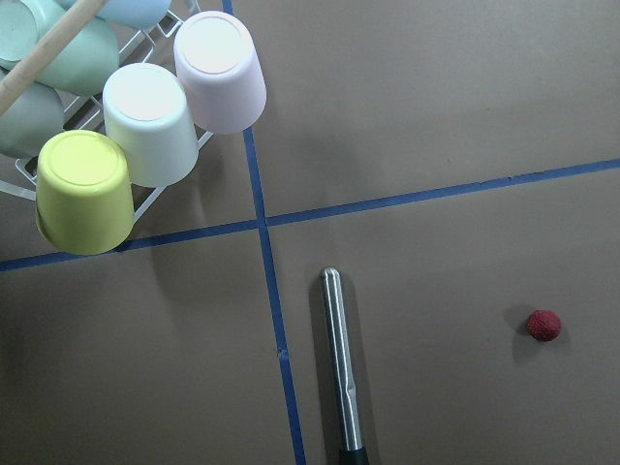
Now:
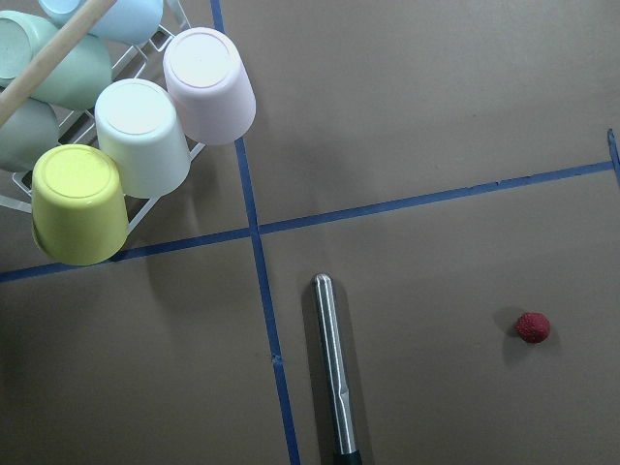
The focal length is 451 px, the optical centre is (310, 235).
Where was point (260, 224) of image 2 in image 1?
[267, 216]
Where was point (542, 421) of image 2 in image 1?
[550, 421]
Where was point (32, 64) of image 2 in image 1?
[38, 46]
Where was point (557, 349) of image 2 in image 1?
[567, 348]
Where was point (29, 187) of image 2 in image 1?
[32, 174]
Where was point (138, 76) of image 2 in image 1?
[145, 61]
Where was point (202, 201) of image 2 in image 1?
[209, 191]
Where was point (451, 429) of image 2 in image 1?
[459, 427]
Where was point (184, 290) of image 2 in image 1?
[190, 281]
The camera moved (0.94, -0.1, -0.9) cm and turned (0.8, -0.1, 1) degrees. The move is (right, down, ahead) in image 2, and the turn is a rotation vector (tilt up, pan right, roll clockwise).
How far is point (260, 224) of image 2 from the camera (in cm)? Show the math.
In image 1: (267, 216)
Lens distortion: small
With the camera's turn undone = (267, 216) rotated by (-0.8, 0.1, -1) degrees = (268, 223)
Shift in x = 268 - 260 = 8 px, too small to triangulate
Depth ≈ 47.4 cm
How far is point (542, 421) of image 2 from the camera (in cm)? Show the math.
In image 1: (550, 421)
Lens distortion: small
With the camera's turn undone = (550, 421) rotated by (-0.8, 0.1, -1) degrees = (556, 424)
Shift in x = 556 - 542 = 14 px
Pixels from centre = 556 - 310 = 246 px
Depth = (focal length * move right - pixels from centre * move ahead) / shift = (451 * 0.94 - 246 * (-0.9)) / 14 = (423.94 - (-221.4)) / 14 = 645.34 / 14 = 46.1 cm
